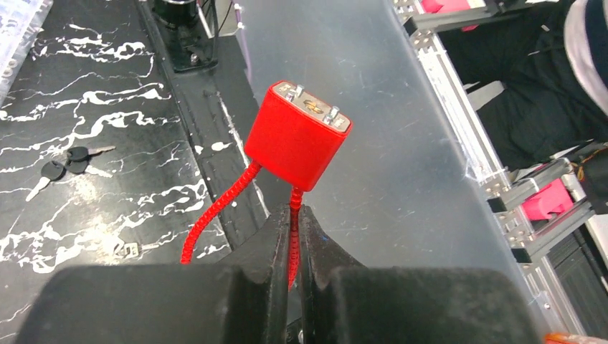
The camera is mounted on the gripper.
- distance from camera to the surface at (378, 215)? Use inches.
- 20.9in
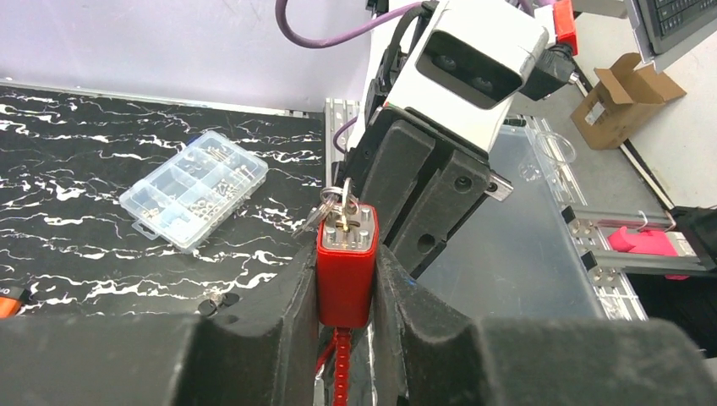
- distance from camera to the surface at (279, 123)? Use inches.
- 30.1in
